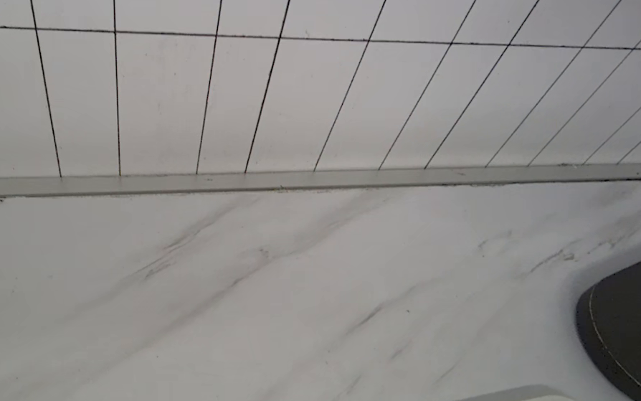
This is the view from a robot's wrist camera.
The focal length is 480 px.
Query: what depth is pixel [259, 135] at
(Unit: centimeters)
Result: approx. 45.3 centimeters
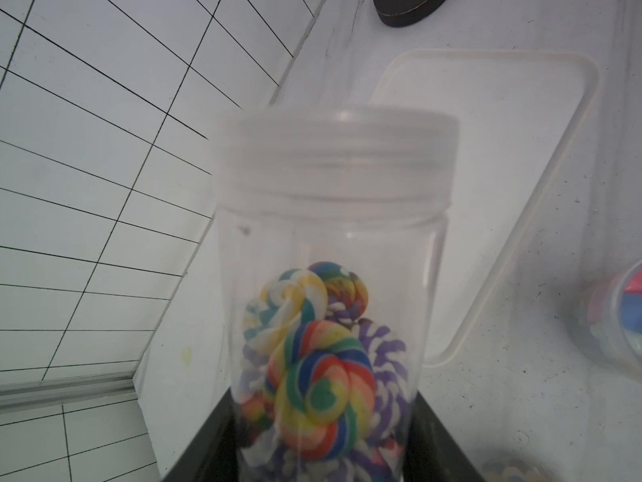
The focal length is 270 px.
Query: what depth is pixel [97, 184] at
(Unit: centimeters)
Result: approx. 40.7 centimeters
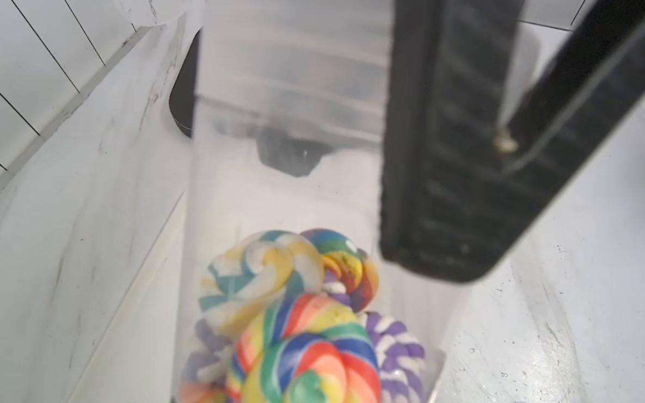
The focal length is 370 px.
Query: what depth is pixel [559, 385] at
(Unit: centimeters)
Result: approx. 30.1 centimeters
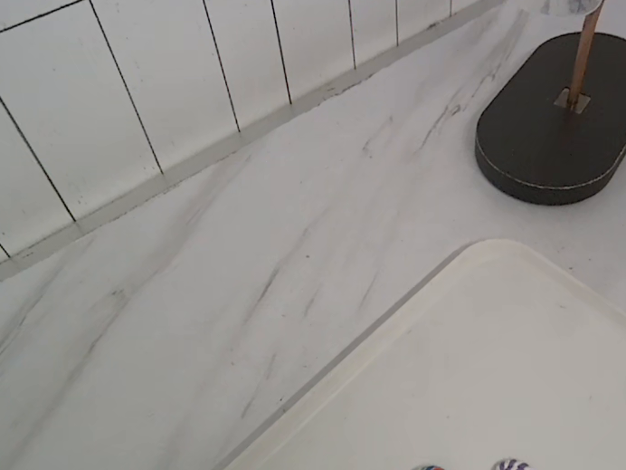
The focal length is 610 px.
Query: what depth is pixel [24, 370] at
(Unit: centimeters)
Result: approx. 41.8 centimeters
